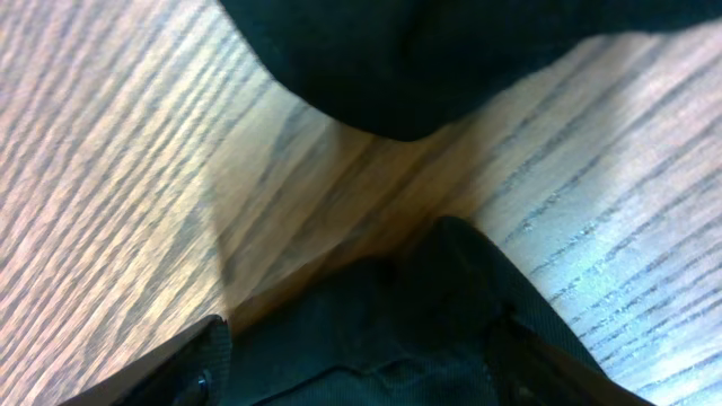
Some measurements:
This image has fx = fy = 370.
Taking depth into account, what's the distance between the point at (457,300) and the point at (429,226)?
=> 0.021 m
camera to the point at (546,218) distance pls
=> 0.091 m
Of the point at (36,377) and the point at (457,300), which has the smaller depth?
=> the point at (457,300)
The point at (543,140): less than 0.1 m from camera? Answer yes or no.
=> yes
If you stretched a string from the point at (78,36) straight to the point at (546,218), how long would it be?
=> 0.128 m
